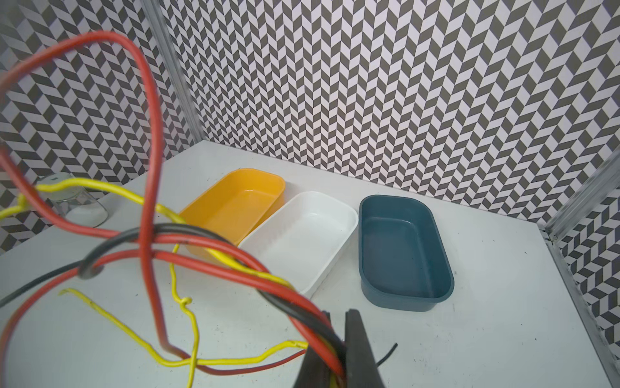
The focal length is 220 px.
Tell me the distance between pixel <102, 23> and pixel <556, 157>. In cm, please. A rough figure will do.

113cm

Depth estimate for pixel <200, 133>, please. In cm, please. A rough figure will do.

86cm

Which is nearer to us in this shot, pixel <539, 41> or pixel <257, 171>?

pixel <539, 41>

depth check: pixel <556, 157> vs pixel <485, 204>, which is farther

pixel <485, 204>

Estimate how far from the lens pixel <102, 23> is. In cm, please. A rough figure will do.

55cm

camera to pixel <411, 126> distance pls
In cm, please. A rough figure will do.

55cm

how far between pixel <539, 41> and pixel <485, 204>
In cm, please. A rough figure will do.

35cm

